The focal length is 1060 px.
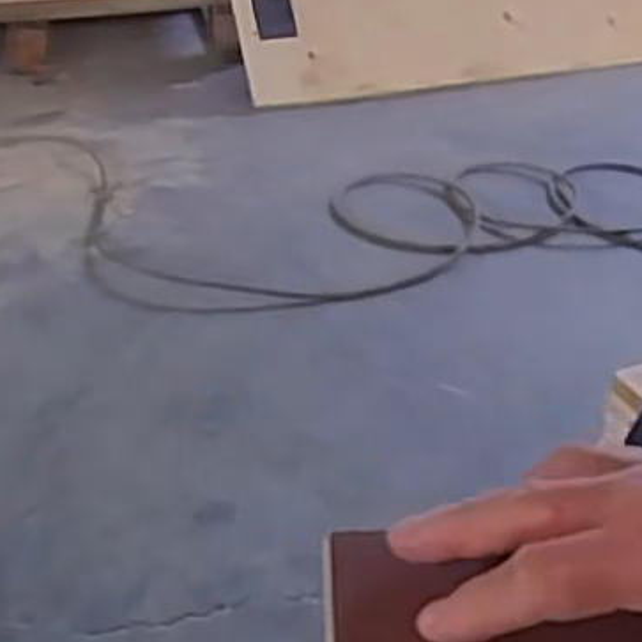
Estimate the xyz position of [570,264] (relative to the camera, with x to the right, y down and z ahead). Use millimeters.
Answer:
(371, -88, 1621)

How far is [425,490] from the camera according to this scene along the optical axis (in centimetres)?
121.3

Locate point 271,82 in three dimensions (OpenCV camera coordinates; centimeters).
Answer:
(-10.1, -49.2, 214.1)

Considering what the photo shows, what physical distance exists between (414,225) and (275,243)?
23.5 cm

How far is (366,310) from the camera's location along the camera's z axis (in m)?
1.50

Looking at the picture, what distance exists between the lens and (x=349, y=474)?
1215mm

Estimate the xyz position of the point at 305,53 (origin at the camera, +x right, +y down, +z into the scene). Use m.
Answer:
(-0.031, -0.560, 2.175)

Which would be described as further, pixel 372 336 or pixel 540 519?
pixel 372 336

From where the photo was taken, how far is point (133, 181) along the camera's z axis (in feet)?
6.00

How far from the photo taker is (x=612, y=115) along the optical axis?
81.37 inches

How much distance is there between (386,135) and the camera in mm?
2029

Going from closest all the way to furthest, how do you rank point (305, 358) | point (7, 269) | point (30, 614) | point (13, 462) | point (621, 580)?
1. point (621, 580)
2. point (30, 614)
3. point (13, 462)
4. point (305, 358)
5. point (7, 269)

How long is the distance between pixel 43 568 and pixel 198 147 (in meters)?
1.03

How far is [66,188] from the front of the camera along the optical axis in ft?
5.89

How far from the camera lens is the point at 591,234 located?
1671 millimetres

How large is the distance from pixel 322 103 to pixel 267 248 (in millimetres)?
623

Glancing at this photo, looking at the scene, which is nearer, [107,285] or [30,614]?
[30,614]

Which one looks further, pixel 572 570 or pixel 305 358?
pixel 305 358

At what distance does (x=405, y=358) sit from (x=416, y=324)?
0.09 m

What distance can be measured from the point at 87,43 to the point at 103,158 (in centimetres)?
51.3

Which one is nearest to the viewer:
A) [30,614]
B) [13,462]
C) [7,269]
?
[30,614]

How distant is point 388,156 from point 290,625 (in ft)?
3.48

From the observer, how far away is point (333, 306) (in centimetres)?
150.2
